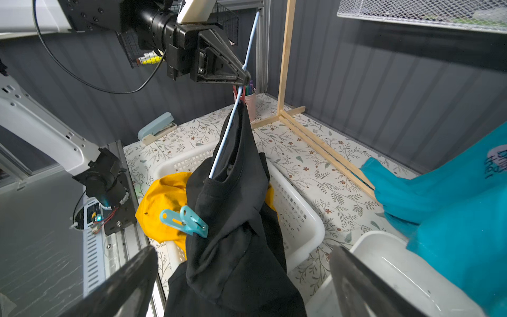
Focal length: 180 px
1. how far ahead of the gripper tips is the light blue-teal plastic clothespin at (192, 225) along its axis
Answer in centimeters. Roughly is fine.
8 cm.
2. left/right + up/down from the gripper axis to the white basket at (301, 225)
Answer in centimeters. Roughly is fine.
Right by 11 cm and down by 20 cm.
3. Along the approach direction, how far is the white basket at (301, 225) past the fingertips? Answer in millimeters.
207 mm.
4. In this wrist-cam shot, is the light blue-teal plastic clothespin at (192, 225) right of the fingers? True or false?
False.
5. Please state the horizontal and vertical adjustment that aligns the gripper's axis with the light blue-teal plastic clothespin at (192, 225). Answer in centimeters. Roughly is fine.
Left by 6 cm and down by 7 cm.
